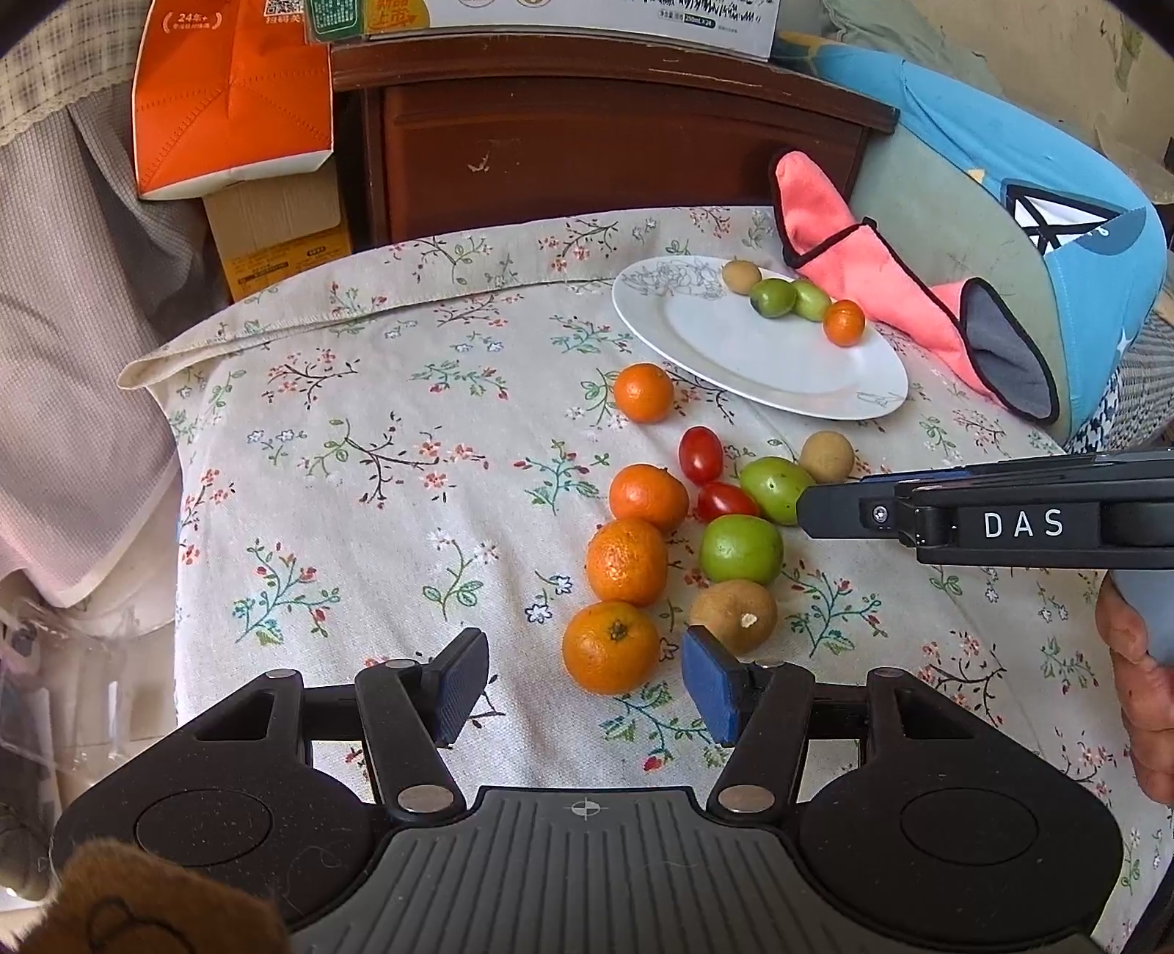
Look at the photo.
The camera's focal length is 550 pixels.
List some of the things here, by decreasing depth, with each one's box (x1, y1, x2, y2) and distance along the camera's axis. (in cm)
- brown cardboard box: [203, 159, 352, 302]; 37.6 cm
- white plate: [613, 255, 908, 420]; 34.6 cm
- red cherry tomato: [678, 426, 724, 486]; 23.8 cm
- red cherry tomato: [696, 481, 761, 523]; 22.3 cm

